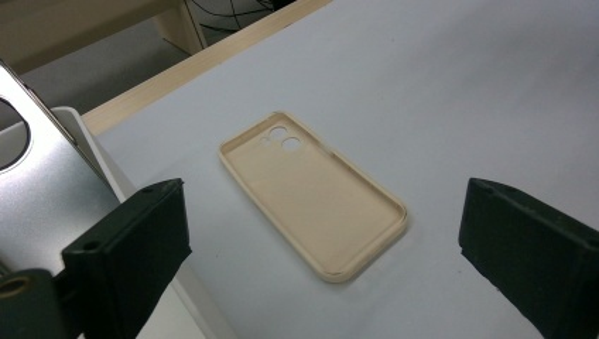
[request] Planning a pinch grasp: is the case narrower than the 4.4 centimetres finger gap? True or false?
[reply] false
[request] Give me the depth of the case.
[reply] 25.2 centimetres
